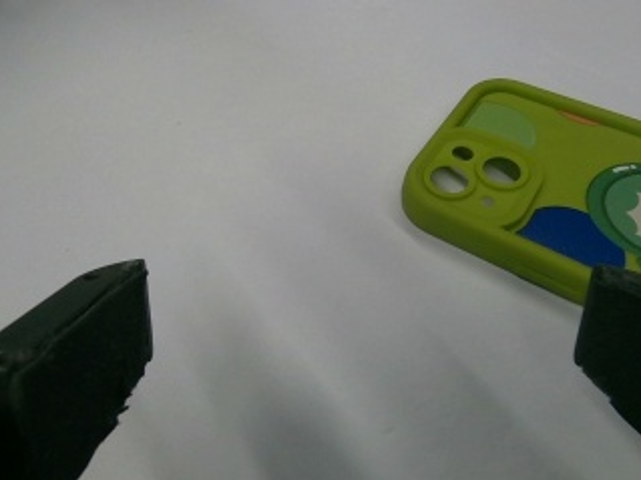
What's the distance between the surface at x=342, y=191 and the green case at x=587, y=189?
About 8.0 centimetres.
If I'm looking through this camera, how far away is the surface at x=254, y=348?
Maybe 12.8 centimetres.
What's the distance to the green case at x=587, y=189 from the camera position?
Close to 13.9 centimetres.
What distance separates the surface at x=408, y=348 from the camera?
12.4 centimetres from the camera.
Is the surface at x=89, y=179 nearer the camera than the surface at x=601, y=153, or is it the reverse?
Closer: the surface at x=601, y=153
Would the surface at x=236, y=131 be more than 10 centimetres from the camera in this shot? Yes or no?
Yes
Report the depth value at the surface at x=429, y=370.
12.0 centimetres from the camera.
